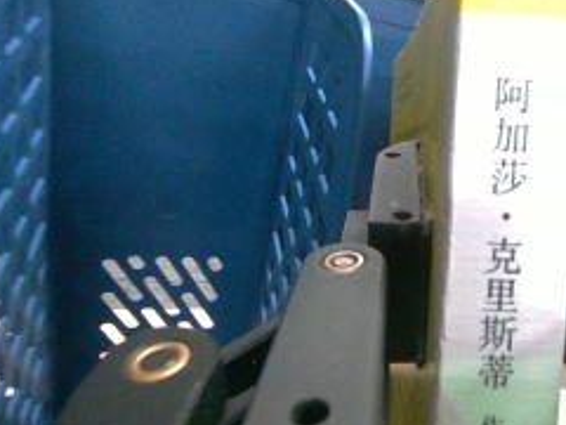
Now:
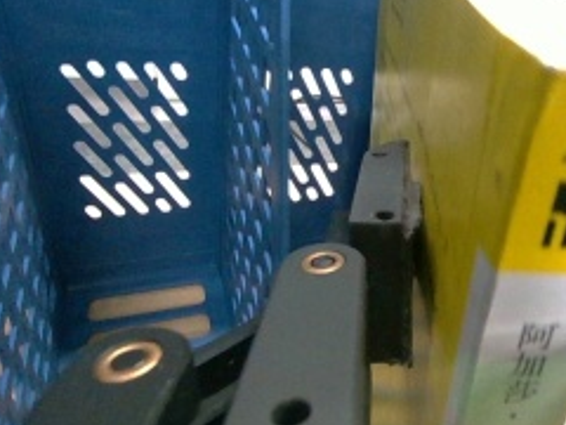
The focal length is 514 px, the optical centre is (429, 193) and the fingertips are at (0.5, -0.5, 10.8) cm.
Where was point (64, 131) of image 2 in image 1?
[95, 314]
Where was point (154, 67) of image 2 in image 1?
[192, 260]
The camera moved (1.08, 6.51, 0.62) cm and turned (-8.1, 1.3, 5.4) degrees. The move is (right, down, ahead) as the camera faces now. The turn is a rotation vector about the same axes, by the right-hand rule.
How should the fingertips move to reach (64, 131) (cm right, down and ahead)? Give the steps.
Same point in image 1: (95, 314)
Lens distortion: small
Corrected for the turn = (95, 314) rotated by (8.1, -1.3, -5.4) degrees = (97, 271)
Disparity in y = 271 - 131 = 140 px
Pixels from centre = 271 - 193 = 78 px
Depth = (focal length * move down - pixels from centre * move ahead) / disparity = (514 * 6.51 - 78 * 0.62) / 140 = (3346.14 - 48.36) / 140 = 3297.78 / 140 = 23.6 cm
Right of the camera ≈ -16.9 cm
Down from the camera ≈ -2.9 cm
Offset = (right, down, depth) - fingertips = (-16.9, -2.9, 23.6) - (0.5, -0.5, 10.8) = (-17.4, -2.4, 12.8) cm
Between the fingers? no
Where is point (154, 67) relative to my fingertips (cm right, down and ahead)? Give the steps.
Same point in image 1: (192, 260)
Lens distortion: small
Corrected for the turn = (192, 260) rotated by (8.1, -1.3, -5.4) degrees = (184, 210)
Disparity in y = 210 - 67 = 143 px
Pixels from centre = 210 - 193 = 17 px
Depth = (focal length * move down - pixels from centre * move ahead) / disparity = (514 * 6.51 - 17 * 0.62) / 143 = (3346.14 - 10.54) / 143 = 3335.6 / 143 = 23.3 cm
Right of the camera = (x - centre x) * depth / focal length = (154 - 429) * 23.3 / 514 = -12.5 cm
Down from the camera = (y - centre y) * depth / focal length = (67 - 193) * 23.3 / 514 = -5.7 cm
Offset = (right, down, depth) - fingertips = (-12.5, -5.7, 23.3) - (0.5, -0.5, 10.8) = (-13.0, -5.2, 12.5) cm
Between the fingers? no
